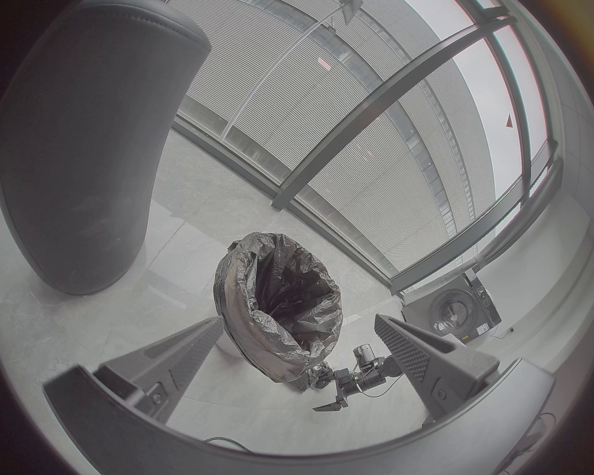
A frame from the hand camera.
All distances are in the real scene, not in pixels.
- distance the point at (188, 219) to the point at (188, 172): 0.257 metres
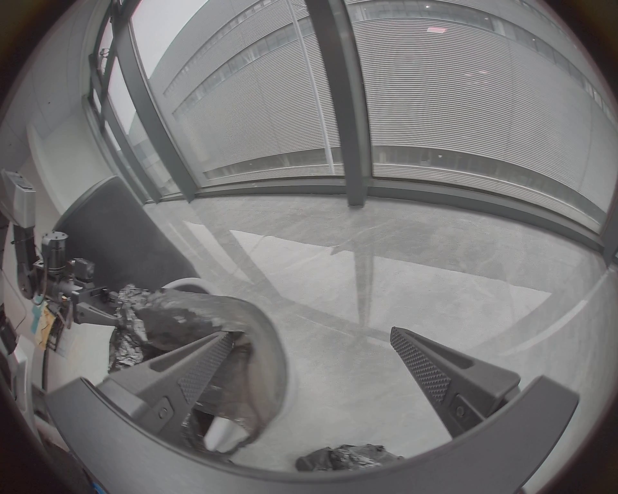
- distance the point at (332, 330) to the point at (371, 148): 0.606 metres
